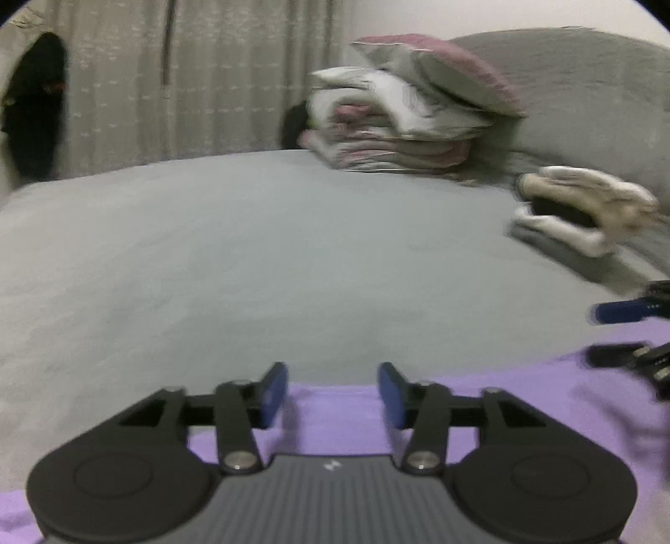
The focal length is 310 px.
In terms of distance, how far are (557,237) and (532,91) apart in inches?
27.25

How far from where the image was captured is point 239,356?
0.206 metres

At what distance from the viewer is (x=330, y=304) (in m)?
0.268

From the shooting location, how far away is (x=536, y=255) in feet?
1.373

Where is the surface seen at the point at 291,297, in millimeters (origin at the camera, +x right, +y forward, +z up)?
(-36, 275, -3)

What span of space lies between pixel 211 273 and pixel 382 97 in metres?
0.821

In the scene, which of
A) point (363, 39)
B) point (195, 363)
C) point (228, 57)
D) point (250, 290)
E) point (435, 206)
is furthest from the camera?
point (228, 57)

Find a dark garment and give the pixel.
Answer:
[35, 104]

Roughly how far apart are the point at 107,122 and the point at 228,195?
1.997 meters

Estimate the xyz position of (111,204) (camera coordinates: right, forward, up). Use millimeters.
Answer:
(-493, 551, 200)

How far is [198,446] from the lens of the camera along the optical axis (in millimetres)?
141

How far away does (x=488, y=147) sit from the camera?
2.871ft

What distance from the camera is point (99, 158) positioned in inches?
65.18

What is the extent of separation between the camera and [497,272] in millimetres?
353

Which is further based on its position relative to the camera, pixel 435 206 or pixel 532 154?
pixel 532 154

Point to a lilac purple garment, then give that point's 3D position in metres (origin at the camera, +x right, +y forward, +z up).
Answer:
[344, 423], at (0.007, 0.162, -0.071)

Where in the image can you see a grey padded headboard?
[586, 92]

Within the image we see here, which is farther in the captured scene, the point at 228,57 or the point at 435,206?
the point at 228,57

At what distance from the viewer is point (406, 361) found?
0.212 meters

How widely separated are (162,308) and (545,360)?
33.0 centimetres
